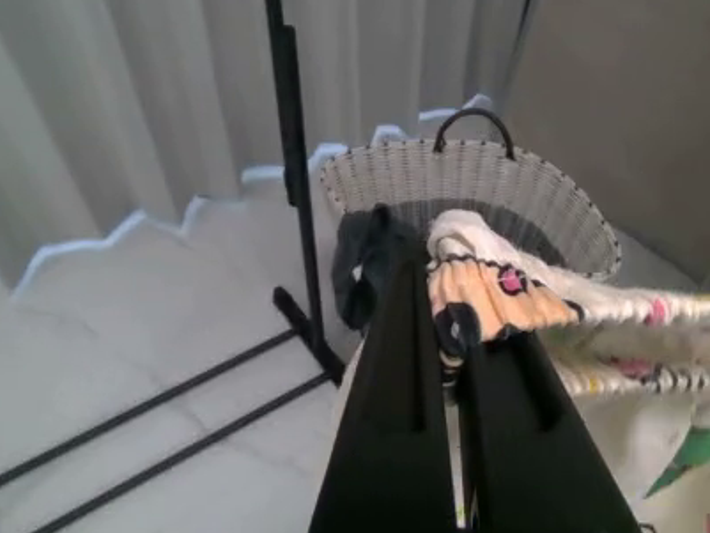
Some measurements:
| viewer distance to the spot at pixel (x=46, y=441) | 115.1cm |
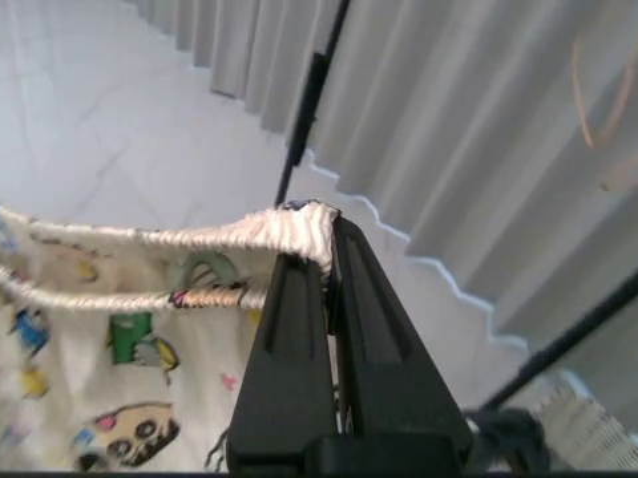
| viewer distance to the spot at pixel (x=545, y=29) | 117.4cm |
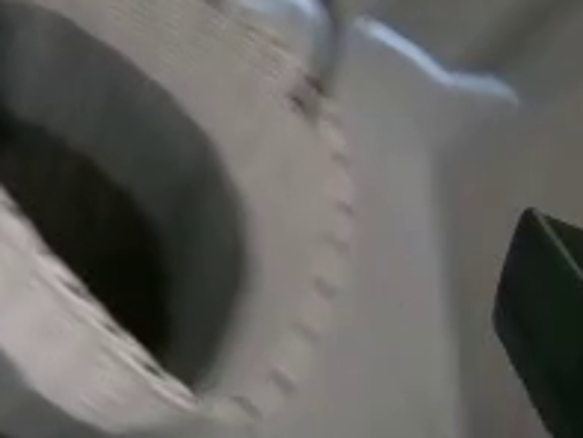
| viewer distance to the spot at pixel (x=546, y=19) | 167.3cm |
